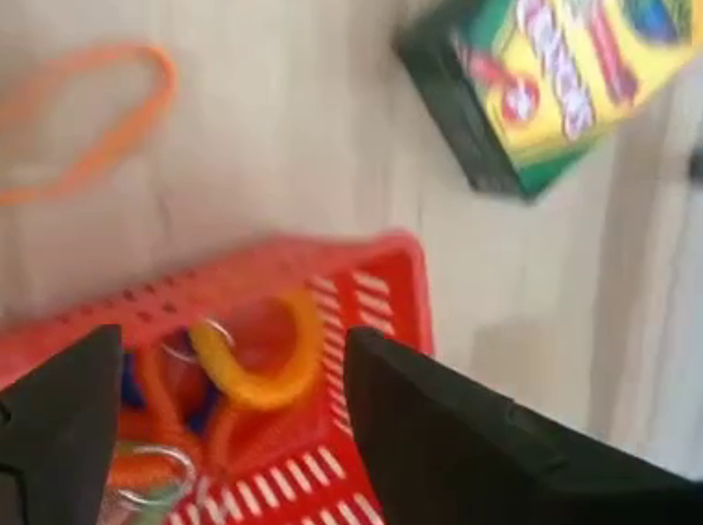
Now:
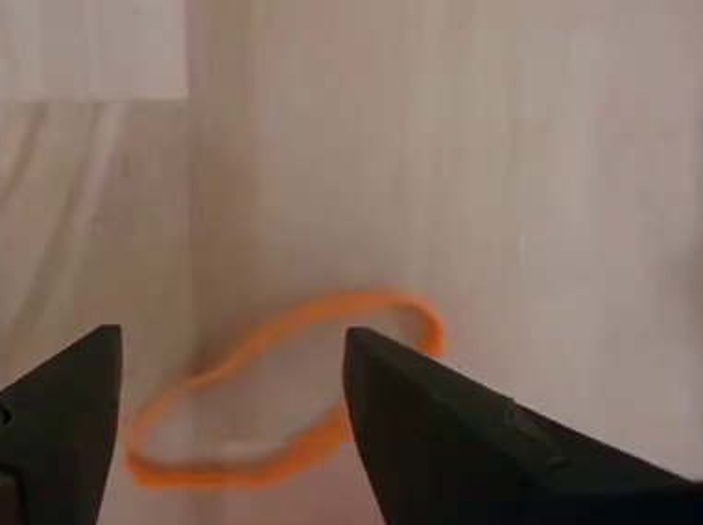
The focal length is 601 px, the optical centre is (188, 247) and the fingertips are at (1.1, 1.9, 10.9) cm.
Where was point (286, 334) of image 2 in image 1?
[59, 79]
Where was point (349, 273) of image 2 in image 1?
[104, 27]
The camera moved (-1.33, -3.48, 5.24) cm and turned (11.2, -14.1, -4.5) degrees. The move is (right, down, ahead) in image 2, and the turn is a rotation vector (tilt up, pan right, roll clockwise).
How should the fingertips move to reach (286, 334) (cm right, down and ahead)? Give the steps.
In image 1: (59, 79)
Lens distortion: small
Corrected for the turn = (59, 79) rotated by (-11.2, 14.1, 4.5) degrees = (219, 200)
Shift in y = 200 - 334 = -134 px
Pixels from centre = 200 - 247 = -47 px
Depth = (focal length × move down - pixels from centre × move ahead) / shift = (601 × (-3.48) - (-47) × 5.24) / (-134) = (-2091.48 - (-246.28)) / (-134) = -1845.2 / (-134) = 13.8 cm
Right of the camera = (x - centre x) × depth / focal length = (286 - 188) × 13.8 / 601 = 2.3 cm
Down from the camera = (y - centre y) × depth / focal length = (334 - 247) × 13.8 / 601 = 2.0 cm
From the fingertips = (right, down, depth) - fingertips = (2.3, 2.0, 13.8) - (1.1, 1.9, 10.9) = (1.2, 0.1, 2.9) cm
Between the fingers? no
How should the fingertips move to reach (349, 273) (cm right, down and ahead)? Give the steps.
In image 1: (104, 27)
Lens distortion: small
Corrected for the turn = (104, 27) rotated by (-11.2, 14.1, 4.5) degrees = (266, 153)
Shift in y = 153 - 273 = -120 px
Pixels from centre = 153 - 247 = -94 px
Depth = (focal length × move down - pixels from centre × move ahead) / shift = (601 × (-3.48) - (-94) × 5.24) / (-120) = (-2091.48 - (-492.56)) / (-120) = -1598.92 / (-120) = 13.3 cm
Right of the camera = (x - centre x) × depth / focal length = (349 - 188) × 13.3 / 601 = 3.6 cm
Down from the camera = (y - centre y) × depth / focal length = (273 - 247) × 13.3 / 601 = 0.6 cm
From the fingertips = (right, down, depth) - fingertips = (3.6, 0.6, 13.3) - (1.1, 1.9, 10.9) = (2.5, -1.3, 2.4) cm
Between the fingers? no
